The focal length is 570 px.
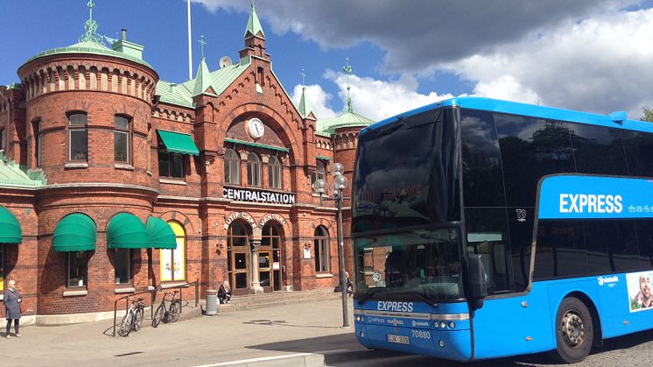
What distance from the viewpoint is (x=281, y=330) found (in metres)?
16.0

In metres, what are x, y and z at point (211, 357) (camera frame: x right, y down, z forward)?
(-2.19, 3.32, 10.78)

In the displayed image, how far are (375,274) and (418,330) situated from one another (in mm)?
1301

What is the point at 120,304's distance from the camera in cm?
2023

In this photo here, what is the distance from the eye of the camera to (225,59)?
31.4 metres

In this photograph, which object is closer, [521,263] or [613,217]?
[521,263]

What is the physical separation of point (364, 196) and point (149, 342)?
836 centimetres

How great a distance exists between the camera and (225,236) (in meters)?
25.5

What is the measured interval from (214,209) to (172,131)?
3851mm

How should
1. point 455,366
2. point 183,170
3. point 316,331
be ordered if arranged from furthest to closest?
point 183,170, point 316,331, point 455,366

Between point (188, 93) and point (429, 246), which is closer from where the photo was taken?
point (429, 246)

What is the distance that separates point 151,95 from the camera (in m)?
23.5

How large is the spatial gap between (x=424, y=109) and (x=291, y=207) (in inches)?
804

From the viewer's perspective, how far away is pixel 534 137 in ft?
32.0

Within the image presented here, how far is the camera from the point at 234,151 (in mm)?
27047

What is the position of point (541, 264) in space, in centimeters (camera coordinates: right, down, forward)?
(350, 131, 920)

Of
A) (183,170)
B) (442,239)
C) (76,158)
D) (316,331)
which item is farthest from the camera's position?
(183,170)

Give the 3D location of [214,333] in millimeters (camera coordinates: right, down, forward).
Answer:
(-3208, 4302, 16250)

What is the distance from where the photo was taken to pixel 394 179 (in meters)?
9.25

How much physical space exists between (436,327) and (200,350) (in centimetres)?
610

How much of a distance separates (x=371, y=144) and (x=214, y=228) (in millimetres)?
16189

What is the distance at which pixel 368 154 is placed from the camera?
33.0ft
